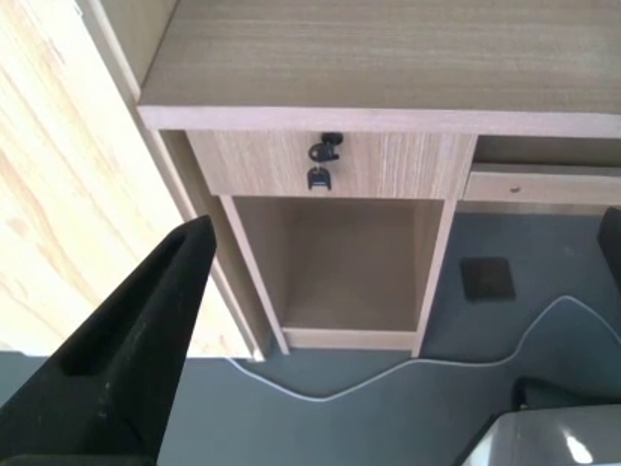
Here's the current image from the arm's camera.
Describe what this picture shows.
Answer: A wooden desk with a drawer with keys in its lock and an open shelf space stands on a grey floor with a pale cable running across it, with dark gripper fingers at the edges of the view.
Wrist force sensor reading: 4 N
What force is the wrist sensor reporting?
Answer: The wrist force sensor reports 4 N.
At what distance from the camera does pixel [529, 82] appear, in m?
Answer: 0.448
What's the distance from my viewpoint to pixel [570, 380], in m?
Answer: 0.955
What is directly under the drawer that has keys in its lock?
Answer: An open, empty wooden compartment is directly under that drawer.
Depth of pixel [504, 288] from the viewer, in m?
Answer: 1.082
How far away does the point near [321, 160] sit from the point where this was shot, in m?
Answer: 0.486
